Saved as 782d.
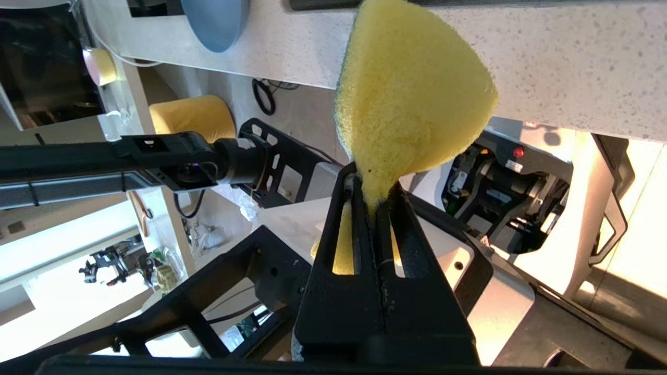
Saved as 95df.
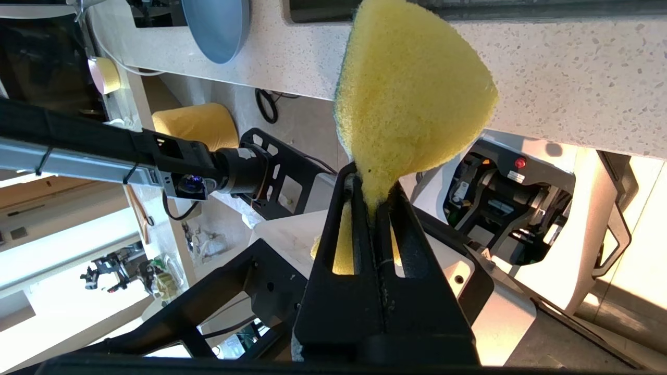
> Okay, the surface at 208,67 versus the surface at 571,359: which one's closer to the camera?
The surface at 571,359.
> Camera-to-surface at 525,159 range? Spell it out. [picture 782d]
Ninety-two centimetres.
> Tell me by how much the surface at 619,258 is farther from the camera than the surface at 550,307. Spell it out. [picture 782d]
Sixty-seven centimetres.
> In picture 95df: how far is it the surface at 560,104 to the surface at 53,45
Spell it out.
One hundred fifty-seven centimetres.
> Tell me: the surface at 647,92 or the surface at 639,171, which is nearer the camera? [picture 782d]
The surface at 647,92.
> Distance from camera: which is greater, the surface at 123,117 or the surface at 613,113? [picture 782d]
The surface at 123,117.
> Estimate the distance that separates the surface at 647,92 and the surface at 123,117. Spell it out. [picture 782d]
One hundred forty-one centimetres.
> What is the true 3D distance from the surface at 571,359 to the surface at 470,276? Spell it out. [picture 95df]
Thirteen centimetres.
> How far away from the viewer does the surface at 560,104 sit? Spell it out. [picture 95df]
Twenty-nine centimetres.
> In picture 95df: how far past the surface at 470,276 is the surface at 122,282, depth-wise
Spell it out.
Three hundred forty-four centimetres.
